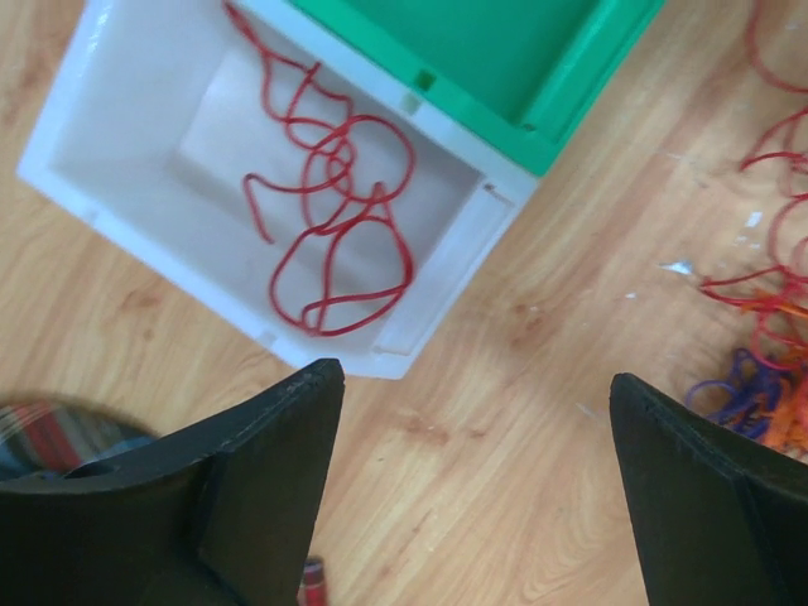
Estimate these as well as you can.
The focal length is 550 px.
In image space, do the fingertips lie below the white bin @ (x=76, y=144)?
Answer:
yes
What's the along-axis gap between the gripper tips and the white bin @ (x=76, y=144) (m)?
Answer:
about 0.113 metres
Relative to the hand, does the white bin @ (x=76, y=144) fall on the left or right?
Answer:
left
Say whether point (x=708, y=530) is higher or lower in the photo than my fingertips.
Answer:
lower
